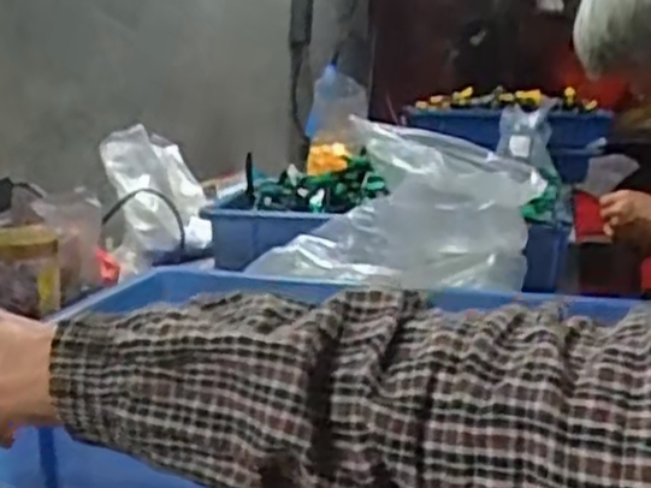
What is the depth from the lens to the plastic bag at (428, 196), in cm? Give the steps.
Opposite edges: (256, 259), (522, 288)
Physical span parallel to the image plane ≈ 26.3 cm
Span in the image = √((522 − 256)² + (288 − 259)²) = 268 px
Focal length ≈ 870 px
Distance from the camera = focal length × physical span / span in the image = 870 × 26.3 / 268 = 85.4 cm
